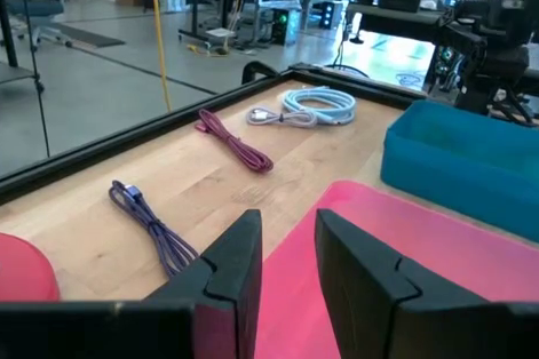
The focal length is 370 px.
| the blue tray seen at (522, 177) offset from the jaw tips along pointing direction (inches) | 10.1 |
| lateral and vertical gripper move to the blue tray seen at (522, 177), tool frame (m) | right by 0.269, then down by 0.095 |
